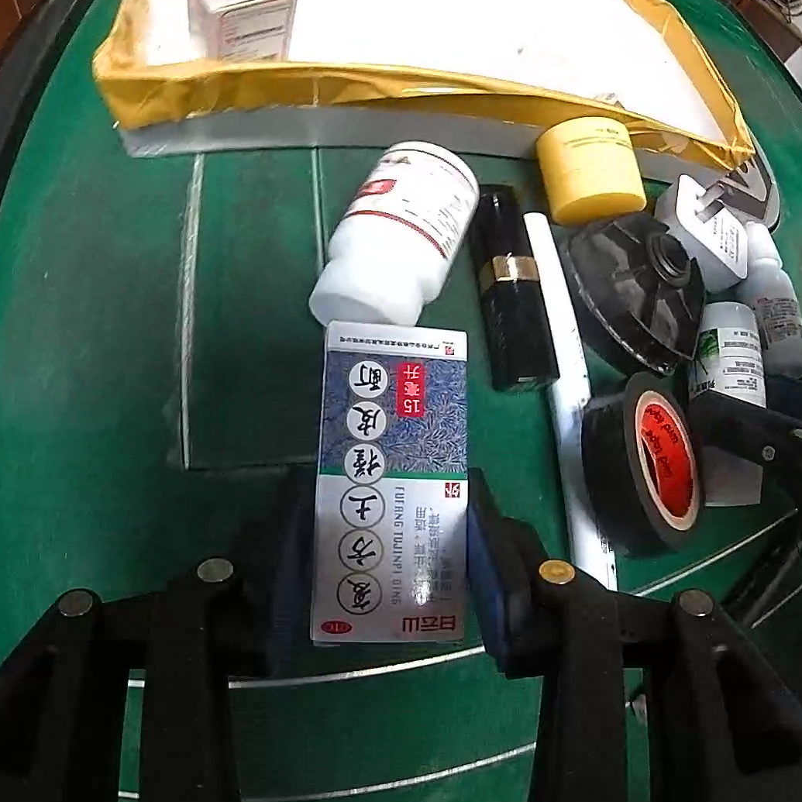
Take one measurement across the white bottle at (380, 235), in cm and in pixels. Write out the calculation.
Actual size ≈ 3.2 cm
Edges: (342, 219), (450, 264)
Size in the image = √((450 − 342)² + (264 − 219)²) = 117 px
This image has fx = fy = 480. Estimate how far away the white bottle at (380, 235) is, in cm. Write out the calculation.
Distance = focal length × actual size ÷ size in the image = 480 × 3.2 ÷ 117 = 13.1 cm
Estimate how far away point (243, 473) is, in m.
0.13
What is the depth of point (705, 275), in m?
0.18
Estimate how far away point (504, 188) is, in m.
0.16
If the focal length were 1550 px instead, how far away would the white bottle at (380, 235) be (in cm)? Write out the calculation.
Distance = focal length × actual size ÷ size in the image = 1550 × 3.2 ÷ 117 = 42.4 cm
